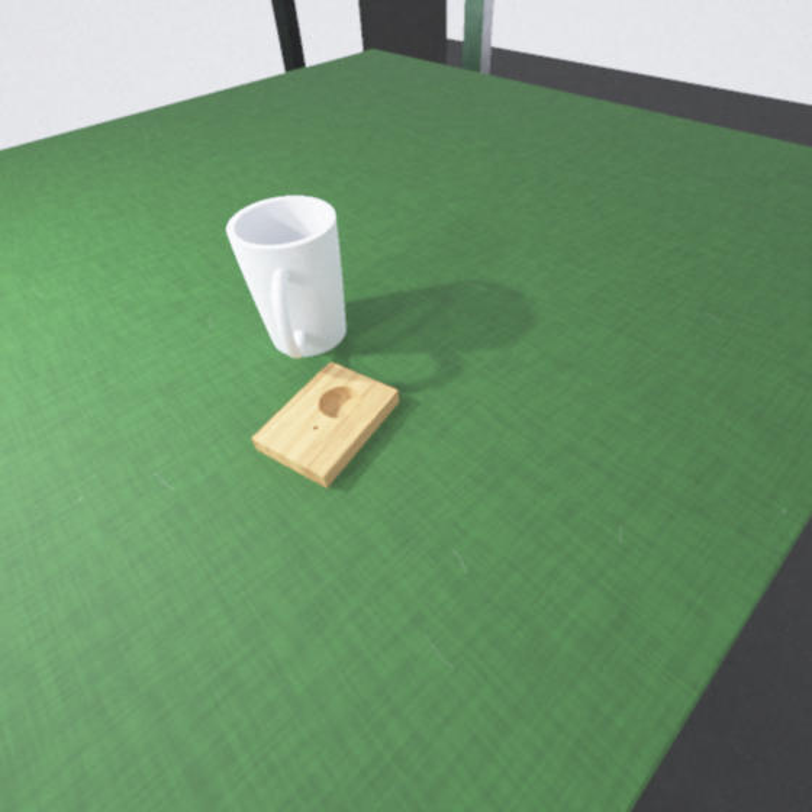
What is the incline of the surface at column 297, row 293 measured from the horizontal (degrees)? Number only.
86
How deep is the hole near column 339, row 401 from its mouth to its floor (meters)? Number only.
0.01
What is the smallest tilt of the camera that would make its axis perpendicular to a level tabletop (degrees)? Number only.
42
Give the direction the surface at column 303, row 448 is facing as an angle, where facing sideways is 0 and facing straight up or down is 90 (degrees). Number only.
90
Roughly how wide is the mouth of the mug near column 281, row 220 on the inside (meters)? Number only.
0.07
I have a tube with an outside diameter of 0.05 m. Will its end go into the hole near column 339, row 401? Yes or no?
no
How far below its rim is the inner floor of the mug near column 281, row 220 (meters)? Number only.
0.10
